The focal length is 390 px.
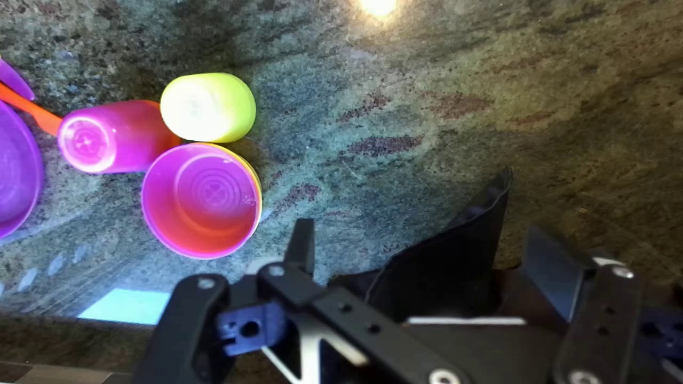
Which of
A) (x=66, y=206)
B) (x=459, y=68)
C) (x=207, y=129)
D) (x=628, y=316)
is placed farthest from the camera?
(x=66, y=206)

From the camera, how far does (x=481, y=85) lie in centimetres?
42.0

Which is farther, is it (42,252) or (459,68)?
(42,252)

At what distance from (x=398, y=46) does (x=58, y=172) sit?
0.41m

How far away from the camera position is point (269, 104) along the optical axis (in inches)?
17.08

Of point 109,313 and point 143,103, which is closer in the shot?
point 143,103

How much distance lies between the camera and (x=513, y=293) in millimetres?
454

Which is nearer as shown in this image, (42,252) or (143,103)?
(143,103)

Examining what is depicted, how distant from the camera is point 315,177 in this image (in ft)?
1.47

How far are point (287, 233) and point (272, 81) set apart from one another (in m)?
0.17

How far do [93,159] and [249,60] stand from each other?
18.3 cm

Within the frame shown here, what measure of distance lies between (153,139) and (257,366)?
30.8 cm

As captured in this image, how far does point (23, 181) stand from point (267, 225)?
11.36 inches

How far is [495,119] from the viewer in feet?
1.40

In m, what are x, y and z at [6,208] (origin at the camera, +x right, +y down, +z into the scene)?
(-0.398, 0.018, 0.462)

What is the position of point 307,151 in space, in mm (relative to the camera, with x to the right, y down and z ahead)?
(-42, -47, 443)

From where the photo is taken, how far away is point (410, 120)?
431 millimetres

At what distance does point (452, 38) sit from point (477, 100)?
7.1 cm

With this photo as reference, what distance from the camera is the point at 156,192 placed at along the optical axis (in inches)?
16.17

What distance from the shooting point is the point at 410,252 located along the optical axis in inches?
13.28

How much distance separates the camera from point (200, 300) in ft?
0.33

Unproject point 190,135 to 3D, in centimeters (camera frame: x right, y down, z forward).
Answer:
(-14.4, -5.4, 36.9)

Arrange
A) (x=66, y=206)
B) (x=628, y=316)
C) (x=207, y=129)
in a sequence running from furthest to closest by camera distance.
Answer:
(x=66, y=206) > (x=207, y=129) > (x=628, y=316)
